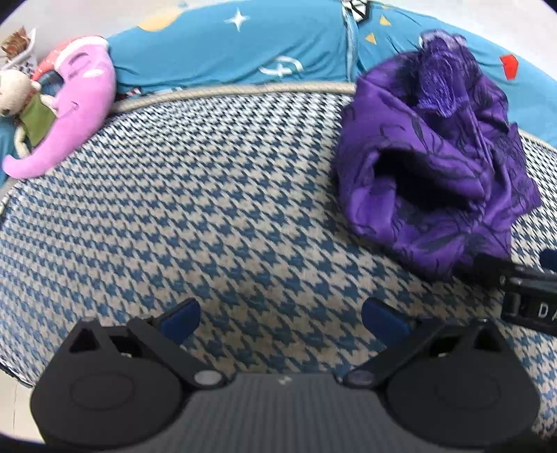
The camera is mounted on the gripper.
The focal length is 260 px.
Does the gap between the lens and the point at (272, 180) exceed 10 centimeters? Yes
